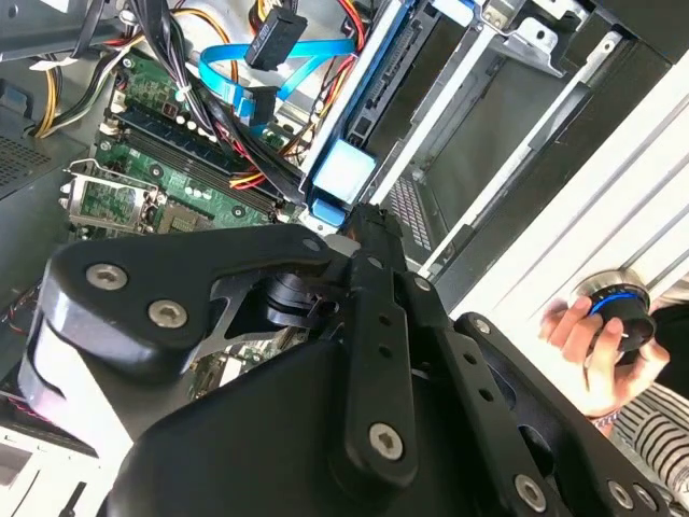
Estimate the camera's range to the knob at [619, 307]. The knob at [619, 307] has a depth from the camera of 15.4 inches.
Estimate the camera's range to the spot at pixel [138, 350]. The spot at pixel [138, 350] has a depth from the camera of 2.5 inches.
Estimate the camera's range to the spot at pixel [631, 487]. The spot at pixel [631, 487] has a depth from the camera of 3.2 inches.
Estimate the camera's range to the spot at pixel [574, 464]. The spot at pixel [574, 464] has a depth from the camera of 3.4 inches.
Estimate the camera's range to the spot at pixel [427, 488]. The spot at pixel [427, 488] has a depth from the camera of 2.6 inches.
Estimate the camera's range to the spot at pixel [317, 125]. The spot at pixel [317, 125] has a depth from the camera of 11.0 inches.
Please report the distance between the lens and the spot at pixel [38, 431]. By my estimate, the spot at pixel [38, 431] is 12.0 inches from the camera.
